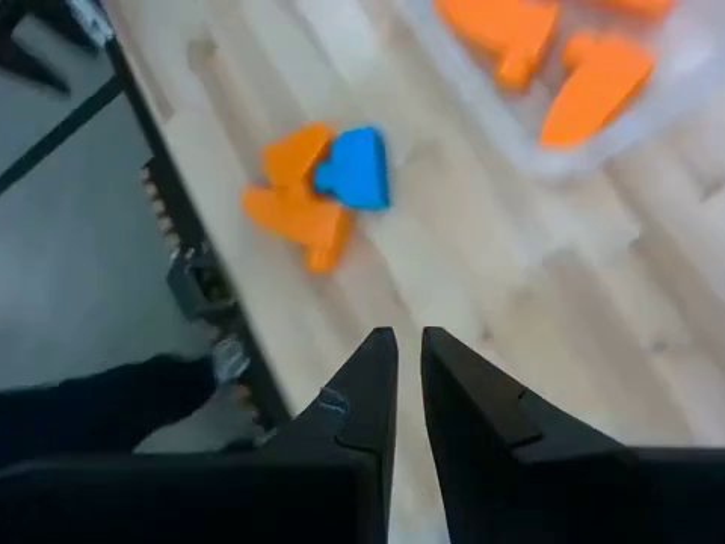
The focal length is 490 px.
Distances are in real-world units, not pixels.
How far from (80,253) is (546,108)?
5.715ft

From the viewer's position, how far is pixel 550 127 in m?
0.34

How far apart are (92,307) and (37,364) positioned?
341 millimetres

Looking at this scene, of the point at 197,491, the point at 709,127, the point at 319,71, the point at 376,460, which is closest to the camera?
the point at 197,491

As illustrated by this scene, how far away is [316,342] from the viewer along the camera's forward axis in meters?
0.43

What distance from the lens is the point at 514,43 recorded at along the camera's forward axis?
343 mm

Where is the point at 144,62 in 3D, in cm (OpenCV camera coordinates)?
(-22.8, -21.8, 51.2)

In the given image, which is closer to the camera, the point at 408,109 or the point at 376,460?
the point at 376,460

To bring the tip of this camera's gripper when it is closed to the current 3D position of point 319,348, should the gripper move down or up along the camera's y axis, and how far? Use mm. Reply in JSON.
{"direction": "down", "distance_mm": 49}

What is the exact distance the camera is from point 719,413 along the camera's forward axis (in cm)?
32.4

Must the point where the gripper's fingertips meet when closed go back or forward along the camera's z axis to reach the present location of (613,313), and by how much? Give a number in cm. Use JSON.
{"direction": "forward", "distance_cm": 24.0}

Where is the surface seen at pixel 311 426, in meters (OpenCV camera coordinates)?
(-0.007, 0.020, 0.064)

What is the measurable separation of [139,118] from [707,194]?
514 millimetres

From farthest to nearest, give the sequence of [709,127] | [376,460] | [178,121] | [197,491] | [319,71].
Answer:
[178,121] > [319,71] > [709,127] > [376,460] > [197,491]

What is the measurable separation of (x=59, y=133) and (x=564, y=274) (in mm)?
1943

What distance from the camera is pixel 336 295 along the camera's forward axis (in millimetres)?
427

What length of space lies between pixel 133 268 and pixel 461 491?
5.634ft

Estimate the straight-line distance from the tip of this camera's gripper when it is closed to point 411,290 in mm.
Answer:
296

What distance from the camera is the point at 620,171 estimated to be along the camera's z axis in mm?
350

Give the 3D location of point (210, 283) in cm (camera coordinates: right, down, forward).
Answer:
(-13.3, 1.0, 43.2)

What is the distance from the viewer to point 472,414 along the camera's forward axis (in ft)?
0.23

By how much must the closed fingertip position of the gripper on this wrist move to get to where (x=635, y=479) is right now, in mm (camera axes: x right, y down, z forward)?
(8, -2, -73)

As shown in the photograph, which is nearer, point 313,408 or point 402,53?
point 313,408

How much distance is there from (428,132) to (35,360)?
1.89 metres

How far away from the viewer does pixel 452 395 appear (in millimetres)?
80

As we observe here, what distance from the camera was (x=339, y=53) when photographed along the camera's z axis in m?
0.43
